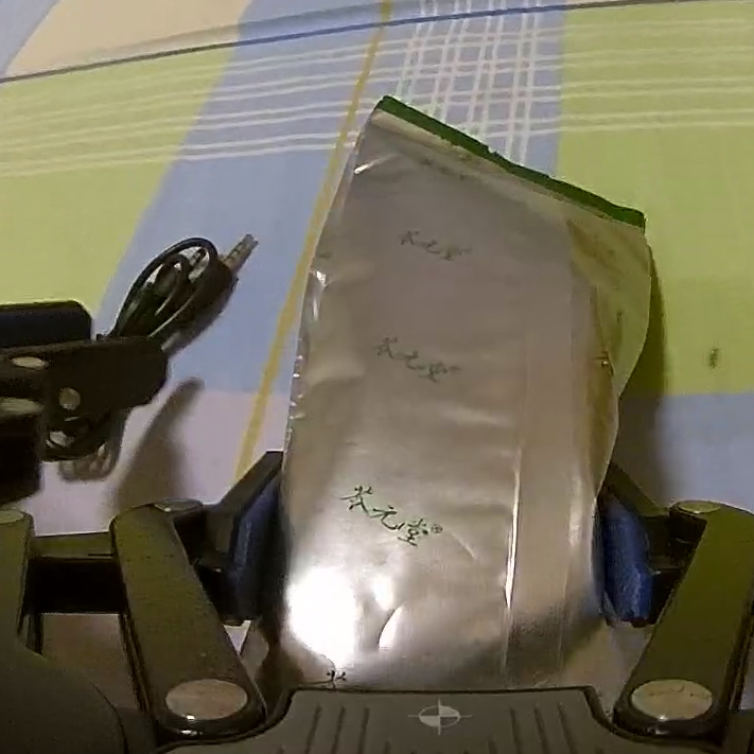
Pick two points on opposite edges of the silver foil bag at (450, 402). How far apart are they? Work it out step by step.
True span ≈ 5.1 cm
Opposite edges: (293, 390), (617, 415)
Span in pixels = √((617 − 293)² + (415 − 390)²) = 325 px
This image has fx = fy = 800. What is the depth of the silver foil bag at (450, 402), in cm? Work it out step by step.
Depth = focal length × true span ÷ span in pixels = 800 × 5.1 ÷ 325 = 12.6 cm
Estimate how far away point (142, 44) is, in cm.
34.7
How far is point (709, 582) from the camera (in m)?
0.078
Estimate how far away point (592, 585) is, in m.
0.102
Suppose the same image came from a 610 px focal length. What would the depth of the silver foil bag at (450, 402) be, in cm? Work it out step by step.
Depth = focal length × true span ÷ span in pixels = 610 × 5.1 ÷ 325 = 9.6 cm
